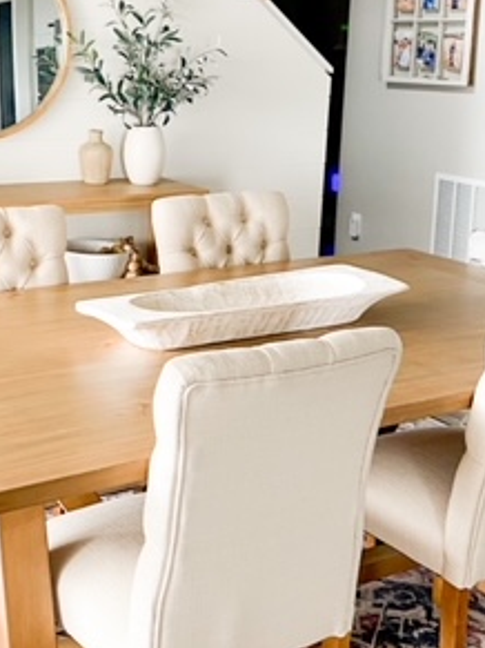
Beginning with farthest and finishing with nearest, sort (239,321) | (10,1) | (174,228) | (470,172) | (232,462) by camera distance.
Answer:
1. (470,172)
2. (10,1)
3. (174,228)
4. (239,321)
5. (232,462)

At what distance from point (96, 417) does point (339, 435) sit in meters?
0.42

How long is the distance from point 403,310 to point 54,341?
0.87 m

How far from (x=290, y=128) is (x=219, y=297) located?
6.58 feet

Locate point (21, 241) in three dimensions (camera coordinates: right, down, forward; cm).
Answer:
(-58, -22, 277)

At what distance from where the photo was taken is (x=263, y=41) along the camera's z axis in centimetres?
419

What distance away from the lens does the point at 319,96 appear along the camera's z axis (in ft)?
14.4

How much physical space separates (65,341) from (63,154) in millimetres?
1730

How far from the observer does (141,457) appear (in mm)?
1662

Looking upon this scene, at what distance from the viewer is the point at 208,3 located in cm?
402

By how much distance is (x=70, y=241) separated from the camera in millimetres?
3843

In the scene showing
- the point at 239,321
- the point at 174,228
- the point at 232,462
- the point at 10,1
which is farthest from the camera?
the point at 10,1

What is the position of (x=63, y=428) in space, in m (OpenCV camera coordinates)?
(-0.30, 0.17, 1.77)

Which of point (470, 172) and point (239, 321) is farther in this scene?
point (470, 172)

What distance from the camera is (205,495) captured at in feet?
5.17

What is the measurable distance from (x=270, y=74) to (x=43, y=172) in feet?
3.43

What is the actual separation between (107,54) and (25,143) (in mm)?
453

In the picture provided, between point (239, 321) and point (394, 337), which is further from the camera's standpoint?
point (239, 321)

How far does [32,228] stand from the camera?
9.15 ft

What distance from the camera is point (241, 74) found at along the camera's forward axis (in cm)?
417

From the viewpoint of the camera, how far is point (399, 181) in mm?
5714

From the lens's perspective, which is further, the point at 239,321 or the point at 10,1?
the point at 10,1

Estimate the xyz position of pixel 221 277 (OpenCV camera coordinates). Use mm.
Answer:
(-57, -125, 2818)
